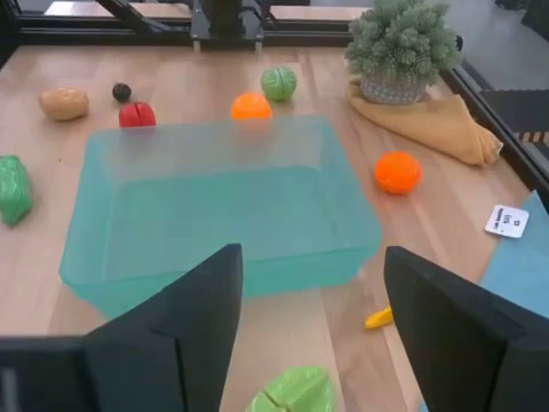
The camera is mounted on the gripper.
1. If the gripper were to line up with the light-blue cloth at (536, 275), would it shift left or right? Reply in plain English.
The light-blue cloth at (536, 275)? right.
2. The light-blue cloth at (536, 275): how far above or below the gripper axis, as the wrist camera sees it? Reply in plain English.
Around 14.3 centimeters down, I think.
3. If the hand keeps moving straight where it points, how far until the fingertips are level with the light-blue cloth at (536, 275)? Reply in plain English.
22.8 centimeters along the approach axis.
